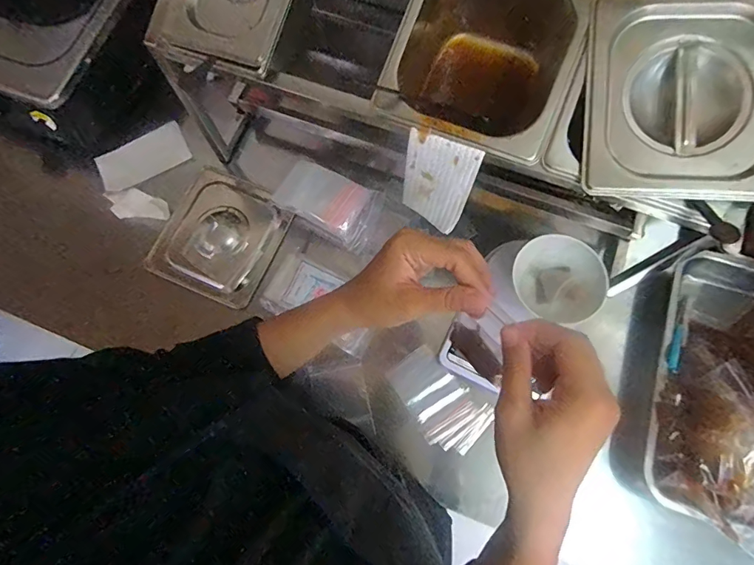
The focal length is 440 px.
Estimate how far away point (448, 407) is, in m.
0.54
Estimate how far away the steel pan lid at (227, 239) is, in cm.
62.3
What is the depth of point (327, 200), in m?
0.60
